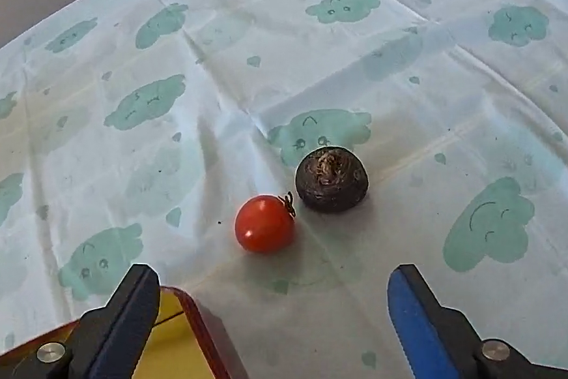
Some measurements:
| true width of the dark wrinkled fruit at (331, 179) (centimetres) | 3.8 |
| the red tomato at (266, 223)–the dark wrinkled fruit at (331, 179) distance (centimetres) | 4.1 |
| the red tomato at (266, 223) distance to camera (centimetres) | 20.3 |
